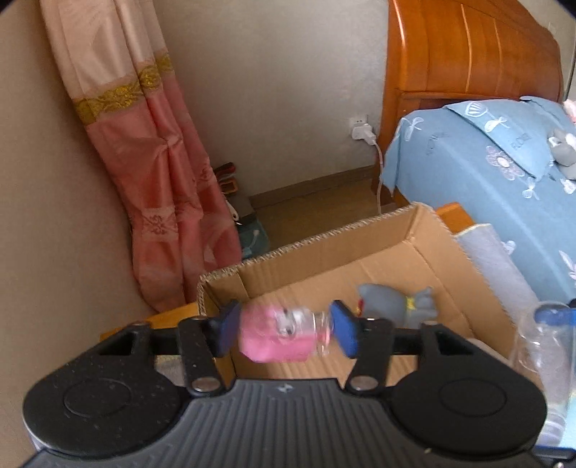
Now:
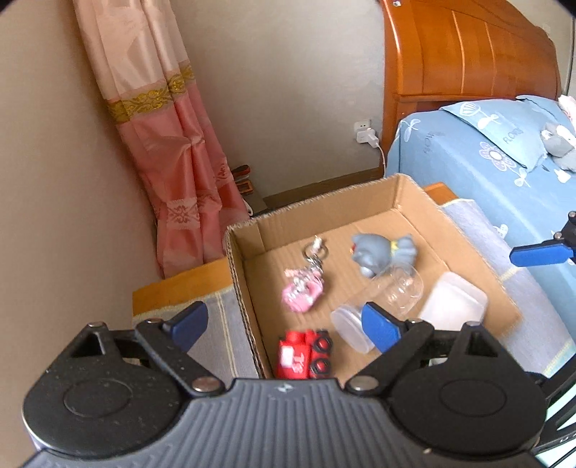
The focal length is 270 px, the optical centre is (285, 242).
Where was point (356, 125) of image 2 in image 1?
[351, 121]
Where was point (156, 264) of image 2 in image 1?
[132, 280]
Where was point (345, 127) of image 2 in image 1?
[340, 122]
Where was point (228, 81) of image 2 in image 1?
[212, 71]
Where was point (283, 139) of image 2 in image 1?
[272, 134]
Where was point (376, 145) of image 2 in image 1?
[373, 142]
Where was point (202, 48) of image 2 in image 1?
[184, 35]
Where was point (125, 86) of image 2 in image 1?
[89, 83]
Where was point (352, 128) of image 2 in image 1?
[347, 124]
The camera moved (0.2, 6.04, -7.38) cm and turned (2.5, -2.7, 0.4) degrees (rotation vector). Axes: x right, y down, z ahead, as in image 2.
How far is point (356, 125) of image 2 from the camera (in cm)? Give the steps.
Match in image 1: (351, 121)
Lens distortion: too large to triangulate
Depth ≈ 106.2 cm
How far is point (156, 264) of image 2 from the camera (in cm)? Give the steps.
Match in image 1: (132, 280)
Lens distortion: too large to triangulate
Depth ≈ 64.9 cm
